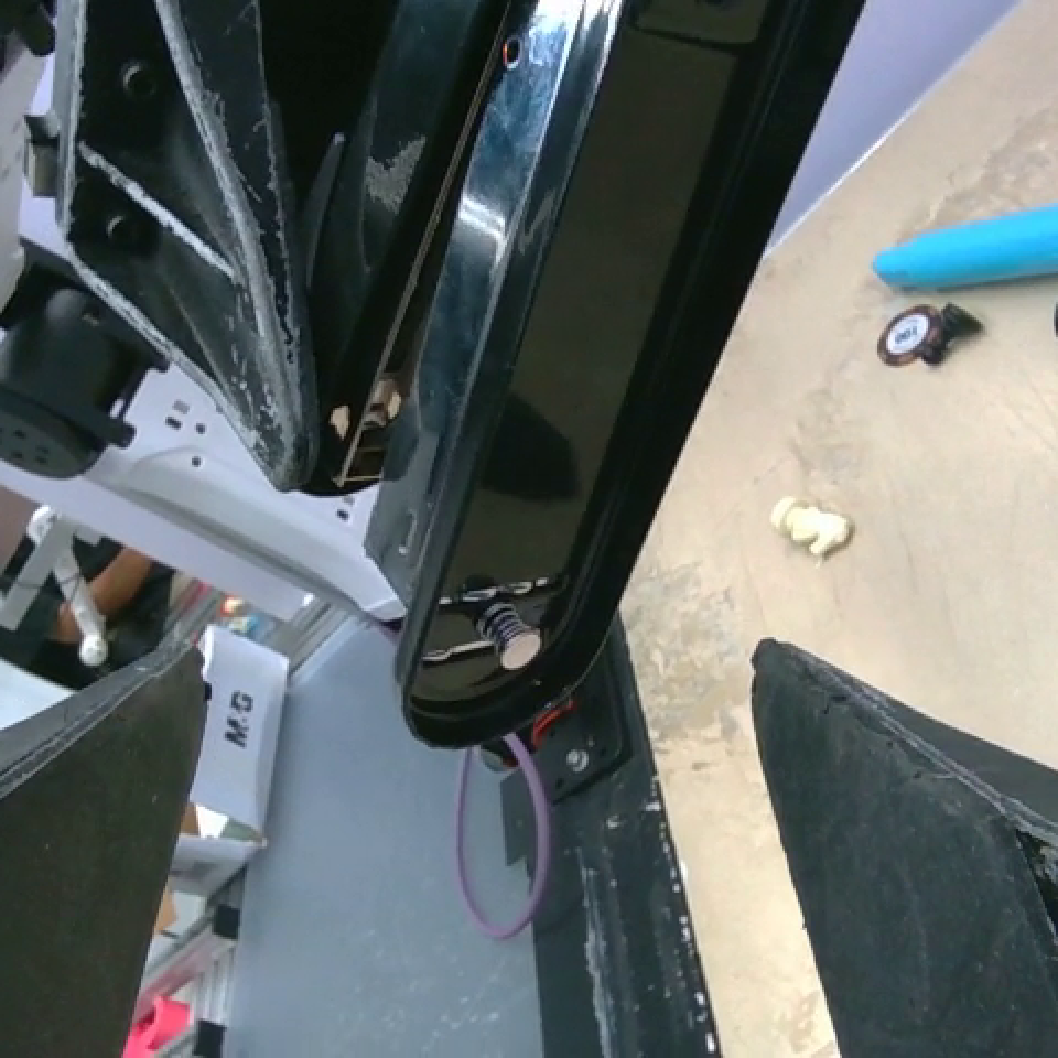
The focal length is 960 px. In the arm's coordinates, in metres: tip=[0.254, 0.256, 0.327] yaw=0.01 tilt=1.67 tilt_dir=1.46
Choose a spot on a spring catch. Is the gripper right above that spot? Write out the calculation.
Spring catch: pixel (501, 640)
Spot straight below the gripper: (468, 711)
Offset right in the image ≈ 0.016 m
Offset up in the image ≈ -0.002 m
Image right, in the arm's axes = (cos(yaw), sin(yaw)) = (cos(0.01), sin(0.01)) = (1.000, 0.010)
Image up, in the arm's axes = (-sin(yaw), cos(yaw)) = (-0.010, 1.000)
Move = offset right × image right + offset up × image up = 0.016 × (1.000, 0.010) + (-0.002) × (-0.010, 1.000) = (0.016, -0.002) m
Target = tip + move = (0.254, 0.256) + (0.016, -0.002) = (0.270, 0.254) m
Length of the move = √(0.016² + (-0.002)²) = 0.016 m
Lined up (within 0.02 m)? 0.016 < 0.02, so yes
